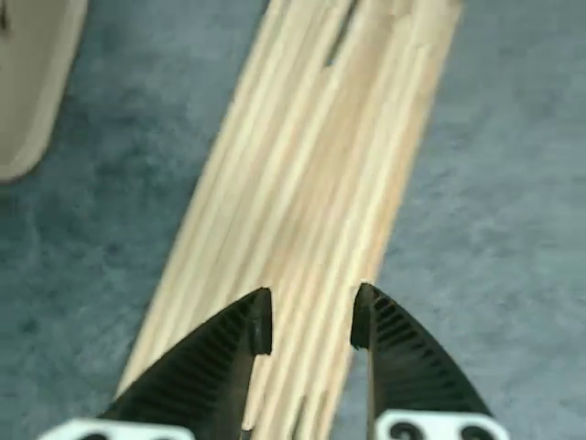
In this image, the depth of the chopsticks @ x=320, y=183 is roughly 16.3 cm.
The Euclidean distance from point x=285, y=323 to the chopsticks @ x=320, y=183 measures 5.6 cm.
Taking depth into account, point x=2, y=170 and point x=516, y=158 are 20.3 cm apart.
Seen from the camera, point x=516, y=158 lies at a depth of 17.2 cm.
Point x=43, y=154 lies at roughly 15.9 cm from the camera.
